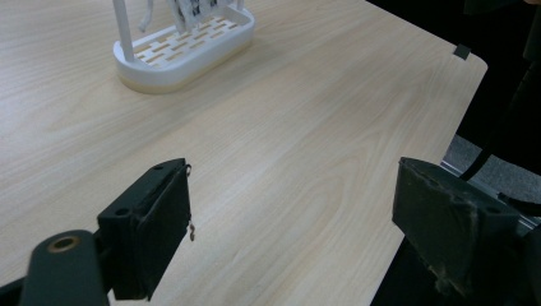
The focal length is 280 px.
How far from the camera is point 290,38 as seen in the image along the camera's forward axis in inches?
14.08

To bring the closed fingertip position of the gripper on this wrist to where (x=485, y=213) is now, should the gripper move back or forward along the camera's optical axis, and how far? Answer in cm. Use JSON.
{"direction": "back", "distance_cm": 5.2}

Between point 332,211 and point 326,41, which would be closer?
point 332,211

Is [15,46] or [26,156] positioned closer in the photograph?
[26,156]

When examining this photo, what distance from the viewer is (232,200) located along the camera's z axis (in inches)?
7.69

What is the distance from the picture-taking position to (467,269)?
0.065 m

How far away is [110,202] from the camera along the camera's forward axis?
0.177m

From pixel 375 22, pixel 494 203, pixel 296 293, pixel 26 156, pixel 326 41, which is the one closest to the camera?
pixel 494 203

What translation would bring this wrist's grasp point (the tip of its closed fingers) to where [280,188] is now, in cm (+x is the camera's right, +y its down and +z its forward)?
(-0.3, 1.9, 9.6)

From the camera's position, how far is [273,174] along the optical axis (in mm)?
216

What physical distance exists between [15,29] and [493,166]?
1.567m

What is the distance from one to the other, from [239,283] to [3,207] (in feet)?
0.480

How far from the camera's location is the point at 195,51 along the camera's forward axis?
10.01 inches

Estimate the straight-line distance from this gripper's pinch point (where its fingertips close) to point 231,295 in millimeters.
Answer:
91

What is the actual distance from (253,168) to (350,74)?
0.191 meters

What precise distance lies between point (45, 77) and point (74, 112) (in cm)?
5.2

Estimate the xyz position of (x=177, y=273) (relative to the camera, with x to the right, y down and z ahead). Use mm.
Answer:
(-53, 69, 159)

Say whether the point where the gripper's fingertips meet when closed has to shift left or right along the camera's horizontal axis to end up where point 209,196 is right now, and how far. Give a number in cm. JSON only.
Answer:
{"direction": "left", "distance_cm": 5.2}

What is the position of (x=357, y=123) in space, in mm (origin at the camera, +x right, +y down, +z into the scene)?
(87, -30, 276)

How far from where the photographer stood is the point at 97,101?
22.7cm

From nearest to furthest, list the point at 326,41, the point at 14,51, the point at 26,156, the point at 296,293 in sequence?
the point at 296,293 < the point at 26,156 < the point at 14,51 < the point at 326,41

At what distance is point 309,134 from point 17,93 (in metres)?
0.239

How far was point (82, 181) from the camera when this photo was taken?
0.182 meters

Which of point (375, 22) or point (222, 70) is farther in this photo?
point (375, 22)

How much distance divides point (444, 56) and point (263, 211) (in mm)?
394

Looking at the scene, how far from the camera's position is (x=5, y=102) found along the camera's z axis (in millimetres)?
209

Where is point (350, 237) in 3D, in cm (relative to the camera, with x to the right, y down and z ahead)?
(5.6, 6.0, 19.5)
